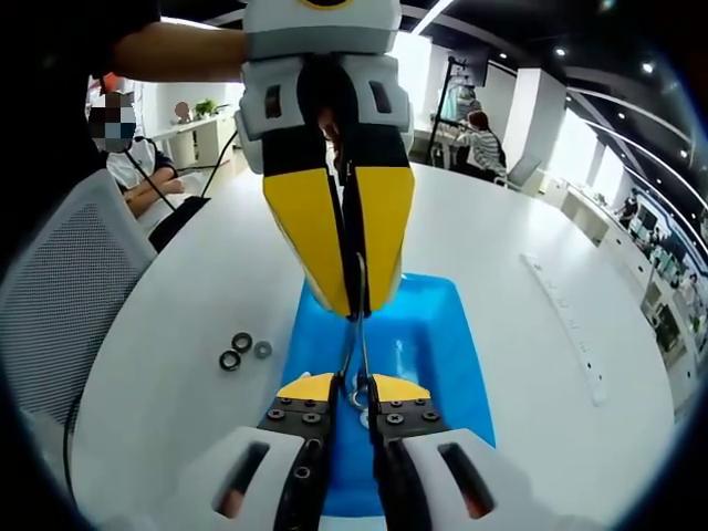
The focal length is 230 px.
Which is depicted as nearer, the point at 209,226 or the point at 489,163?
the point at 209,226

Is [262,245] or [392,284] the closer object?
[392,284]

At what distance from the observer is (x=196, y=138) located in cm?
243.1

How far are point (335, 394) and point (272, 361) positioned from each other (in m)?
0.10

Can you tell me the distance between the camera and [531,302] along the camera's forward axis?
0.26 m

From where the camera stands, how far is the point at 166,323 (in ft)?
0.56

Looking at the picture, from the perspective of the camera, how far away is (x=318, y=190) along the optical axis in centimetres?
6.8

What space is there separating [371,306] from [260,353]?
144 mm

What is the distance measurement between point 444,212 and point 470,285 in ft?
0.65

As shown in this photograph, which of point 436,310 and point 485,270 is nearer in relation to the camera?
point 436,310

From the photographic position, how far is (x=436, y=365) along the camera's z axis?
17.3cm

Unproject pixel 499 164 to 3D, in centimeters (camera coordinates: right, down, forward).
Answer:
(130.4, -96.1, 166.9)

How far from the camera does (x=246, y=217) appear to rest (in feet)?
1.06

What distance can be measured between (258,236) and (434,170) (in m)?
0.58

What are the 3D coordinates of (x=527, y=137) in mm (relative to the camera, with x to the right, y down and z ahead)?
(2739, -2118, 2523)

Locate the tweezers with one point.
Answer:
[356,321]

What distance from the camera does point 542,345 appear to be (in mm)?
202

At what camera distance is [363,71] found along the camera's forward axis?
3.29 inches
